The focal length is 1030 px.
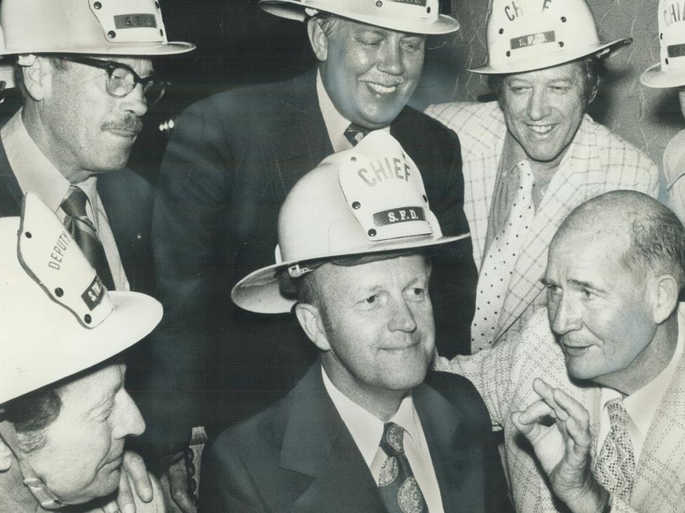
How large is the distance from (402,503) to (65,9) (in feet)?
4.87

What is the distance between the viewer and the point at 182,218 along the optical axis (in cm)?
275

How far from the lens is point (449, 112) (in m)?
2.89

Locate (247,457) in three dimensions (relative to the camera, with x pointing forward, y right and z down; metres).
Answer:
(2.60, -0.24, 0.51)

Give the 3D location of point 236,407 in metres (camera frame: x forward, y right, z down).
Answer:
(2.72, -0.28, 0.40)

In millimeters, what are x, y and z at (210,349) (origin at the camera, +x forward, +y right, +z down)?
(2748, -350, 248)

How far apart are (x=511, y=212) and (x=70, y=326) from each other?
1257mm

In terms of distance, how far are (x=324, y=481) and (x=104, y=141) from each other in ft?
3.32

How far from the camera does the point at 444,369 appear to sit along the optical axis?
2812 mm

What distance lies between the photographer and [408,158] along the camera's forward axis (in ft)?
8.73

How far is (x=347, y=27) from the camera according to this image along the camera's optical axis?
2743mm

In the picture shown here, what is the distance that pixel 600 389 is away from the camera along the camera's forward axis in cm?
268

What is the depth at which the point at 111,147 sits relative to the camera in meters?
2.62

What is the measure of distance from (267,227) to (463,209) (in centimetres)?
58

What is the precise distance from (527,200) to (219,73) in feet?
2.99

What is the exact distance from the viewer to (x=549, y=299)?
8.94 ft

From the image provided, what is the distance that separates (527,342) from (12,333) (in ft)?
4.41

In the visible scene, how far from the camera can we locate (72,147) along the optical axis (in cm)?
257

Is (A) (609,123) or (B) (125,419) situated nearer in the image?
(B) (125,419)

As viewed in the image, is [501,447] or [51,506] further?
[501,447]
